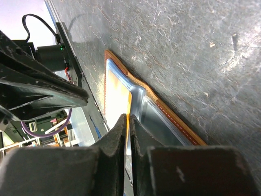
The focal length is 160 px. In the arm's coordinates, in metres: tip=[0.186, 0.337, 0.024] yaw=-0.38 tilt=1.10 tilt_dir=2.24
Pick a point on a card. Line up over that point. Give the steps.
Card: pixel (117, 92)
Where the gripper would land: (141, 113)
Gap right in the image ≈ -0.031 m
Gap up in the image ≈ 0.015 m
Image right, in the arm's axes = (cos(yaw), sin(yaw)) = (cos(-0.38), sin(-0.38)) = (0.929, -0.371)
Image up, in the arm's axes = (-sin(yaw), cos(yaw)) = (0.371, 0.929)
Move = gap right × image right + gap up × image up = -0.031 × (0.929, -0.371) + 0.015 × (0.371, 0.929) = (-0.023, 0.025) m
Goal = tip + move = (0.186, 0.337) + (-0.023, 0.025) = (0.163, 0.362) m
Length of the move = √((-0.023)² + 0.025²) = 0.034 m
Lined up to begin with (within 0.02 m)? 0.034 ≥ 0.02, so no
